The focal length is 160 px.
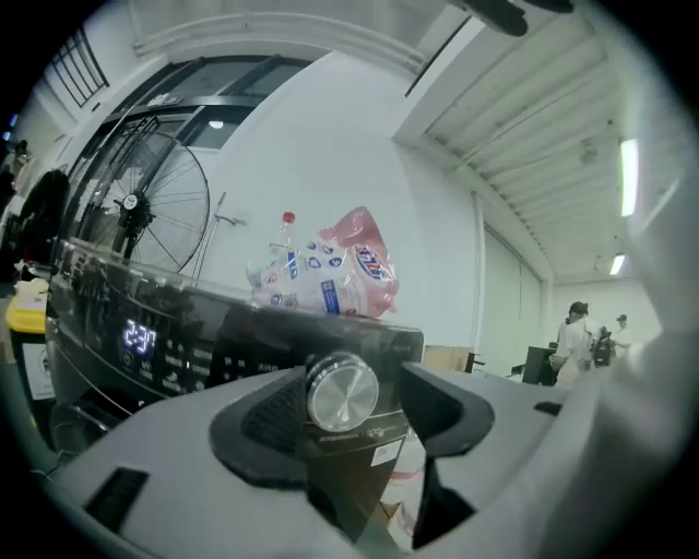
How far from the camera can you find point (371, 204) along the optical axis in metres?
1.04

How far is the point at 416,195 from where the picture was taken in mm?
1191

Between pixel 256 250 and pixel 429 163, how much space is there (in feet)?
5.54

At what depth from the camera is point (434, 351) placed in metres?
1.10

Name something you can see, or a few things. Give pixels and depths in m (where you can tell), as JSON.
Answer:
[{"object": "dial", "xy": [341, 390], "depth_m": 0.112}, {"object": "ribbed ceiling", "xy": [534, 121]}, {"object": "standing fan", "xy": [152, 201]}]

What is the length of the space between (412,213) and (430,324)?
0.84 m

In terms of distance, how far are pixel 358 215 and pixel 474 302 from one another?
158.2cm

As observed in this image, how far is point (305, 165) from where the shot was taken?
915mm

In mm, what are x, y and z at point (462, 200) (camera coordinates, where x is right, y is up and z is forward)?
(1153, 848, 1421)

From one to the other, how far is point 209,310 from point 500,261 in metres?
2.90

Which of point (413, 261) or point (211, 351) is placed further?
point (413, 261)

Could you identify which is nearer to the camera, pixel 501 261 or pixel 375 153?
pixel 375 153

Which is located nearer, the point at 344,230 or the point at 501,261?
the point at 344,230

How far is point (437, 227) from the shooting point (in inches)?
48.49

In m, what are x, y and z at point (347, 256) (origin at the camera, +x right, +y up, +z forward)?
(-0.006, 0.042, 0.267)

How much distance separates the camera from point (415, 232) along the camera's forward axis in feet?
3.76

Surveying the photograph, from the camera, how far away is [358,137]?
107.2 cm

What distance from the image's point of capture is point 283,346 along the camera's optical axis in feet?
0.38
